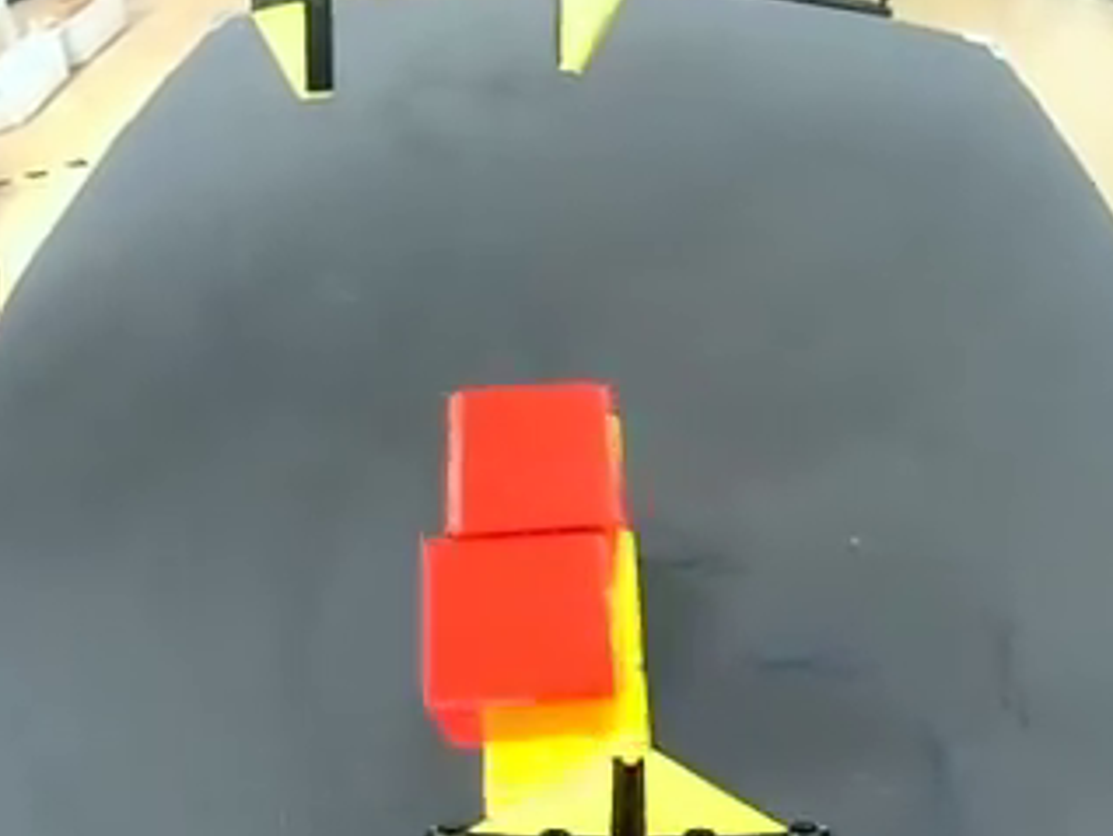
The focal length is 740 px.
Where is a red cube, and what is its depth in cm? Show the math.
Location: (530, 445)
Edges: (451, 462), (619, 457)
Span in the image = √((619 - 451)² + (462 - 457)²) = 168 px
Actual span ≈ 3.0 cm
Depth = focal length × actual span / span in the image = 740 × 3.0 / 168 = 13.2 cm
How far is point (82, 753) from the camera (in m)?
0.19
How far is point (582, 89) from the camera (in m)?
0.40
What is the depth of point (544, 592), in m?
0.12
